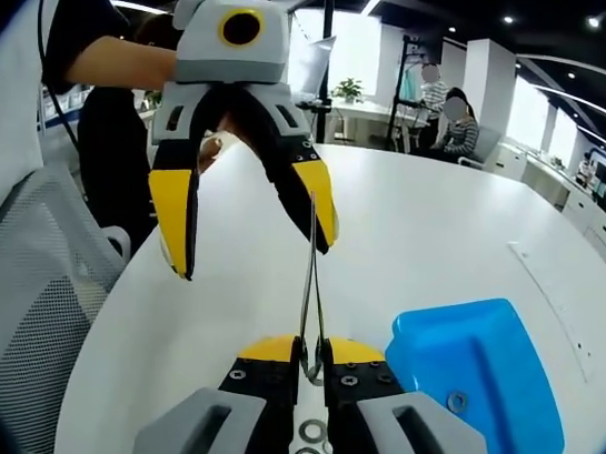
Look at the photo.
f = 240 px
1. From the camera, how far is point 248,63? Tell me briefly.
The camera is 12.5 centimetres from point 248,63.
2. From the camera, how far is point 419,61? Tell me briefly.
The camera is 130.6 centimetres from point 419,61.
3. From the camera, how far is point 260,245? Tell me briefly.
The camera is 27.1 centimetres from point 260,245.
